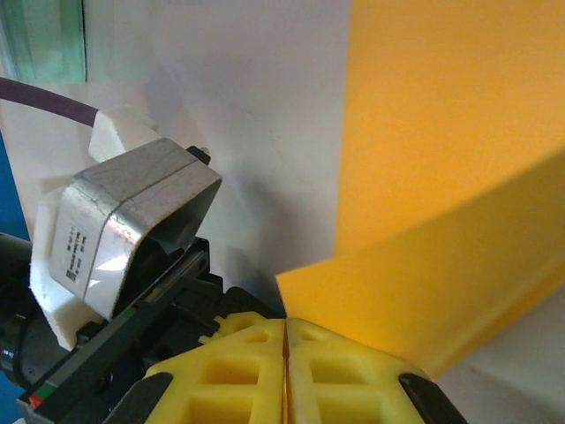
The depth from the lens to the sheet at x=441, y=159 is eight centimetres.
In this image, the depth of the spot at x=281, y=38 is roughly twelve centimetres.
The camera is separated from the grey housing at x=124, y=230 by eight centimetres.
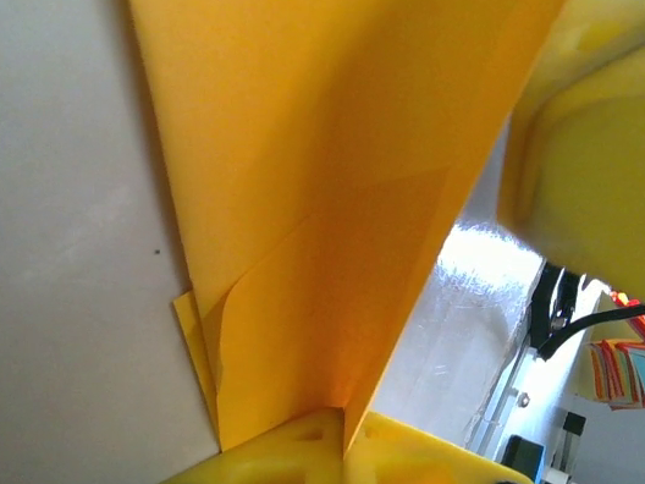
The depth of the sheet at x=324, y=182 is seven centimetres.
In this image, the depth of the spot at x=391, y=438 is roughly eight centimetres.
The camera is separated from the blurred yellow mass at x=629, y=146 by four centimetres.
